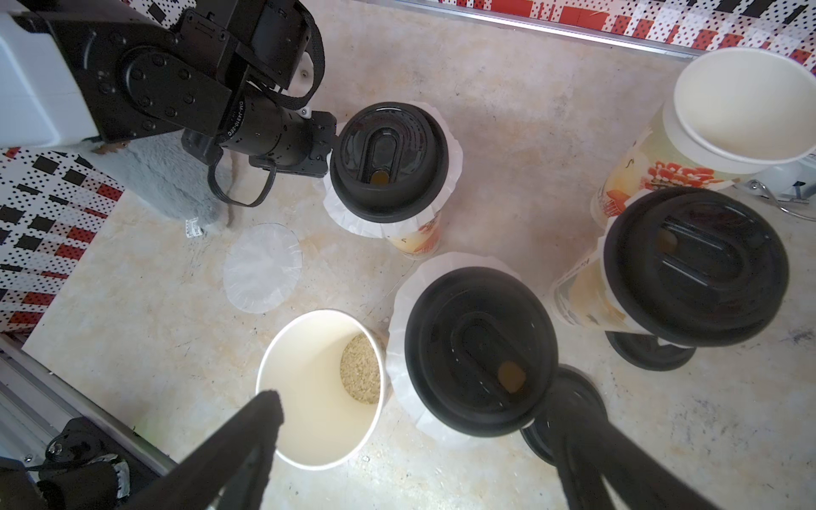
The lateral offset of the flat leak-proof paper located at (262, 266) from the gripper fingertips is 21.1 cm to the left.
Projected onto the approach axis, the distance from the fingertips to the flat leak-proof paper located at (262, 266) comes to 28.4 cm.
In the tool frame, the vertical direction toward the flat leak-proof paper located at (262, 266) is down.
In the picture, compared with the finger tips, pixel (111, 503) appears lower.
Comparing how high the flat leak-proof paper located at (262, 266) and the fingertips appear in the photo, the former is higher.
